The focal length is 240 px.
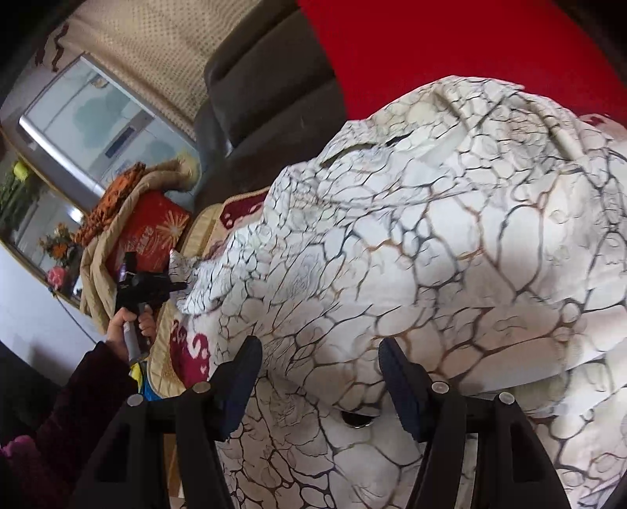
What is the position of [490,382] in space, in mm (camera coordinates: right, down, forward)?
(84, 53, 88)

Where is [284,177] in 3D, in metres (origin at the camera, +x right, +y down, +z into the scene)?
(-0.047, -0.135, 0.317)

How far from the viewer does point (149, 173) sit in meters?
0.55

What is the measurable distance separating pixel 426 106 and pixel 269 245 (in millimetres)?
284

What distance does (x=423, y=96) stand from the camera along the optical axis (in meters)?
0.23

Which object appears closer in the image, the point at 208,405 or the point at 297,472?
the point at 208,405

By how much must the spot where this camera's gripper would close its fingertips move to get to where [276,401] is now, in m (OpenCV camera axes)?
(-0.037, 0.075, 0.059)

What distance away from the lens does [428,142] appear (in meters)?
0.21

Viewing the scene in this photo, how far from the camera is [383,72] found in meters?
0.28

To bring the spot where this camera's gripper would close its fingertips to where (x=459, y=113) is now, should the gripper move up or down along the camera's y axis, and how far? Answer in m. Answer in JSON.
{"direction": "up", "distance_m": 0.201}

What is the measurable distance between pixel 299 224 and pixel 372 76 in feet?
0.94

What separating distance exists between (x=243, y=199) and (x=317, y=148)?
26.1cm

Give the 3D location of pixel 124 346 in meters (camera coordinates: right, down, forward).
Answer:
(-0.301, 0.113, 0.272)

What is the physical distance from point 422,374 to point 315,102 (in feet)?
1.59

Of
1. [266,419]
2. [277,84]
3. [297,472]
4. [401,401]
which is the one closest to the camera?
[401,401]

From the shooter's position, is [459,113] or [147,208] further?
[147,208]

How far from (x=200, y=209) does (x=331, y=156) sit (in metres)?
0.56

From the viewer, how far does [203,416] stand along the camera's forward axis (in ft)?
0.20

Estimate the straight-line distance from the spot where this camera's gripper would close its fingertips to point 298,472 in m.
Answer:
0.12

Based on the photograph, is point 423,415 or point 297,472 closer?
point 423,415

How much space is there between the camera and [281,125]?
45.7 cm

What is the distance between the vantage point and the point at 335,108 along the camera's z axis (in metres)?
0.37

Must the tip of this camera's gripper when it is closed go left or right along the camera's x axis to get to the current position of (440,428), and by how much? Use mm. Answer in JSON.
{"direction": "right", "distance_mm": 34}

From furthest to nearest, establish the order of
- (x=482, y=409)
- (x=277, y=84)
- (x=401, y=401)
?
(x=277, y=84), (x=401, y=401), (x=482, y=409)

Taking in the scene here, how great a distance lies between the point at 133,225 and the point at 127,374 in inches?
17.13

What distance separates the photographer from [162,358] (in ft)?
1.69

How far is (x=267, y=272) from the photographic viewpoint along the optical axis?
292 mm
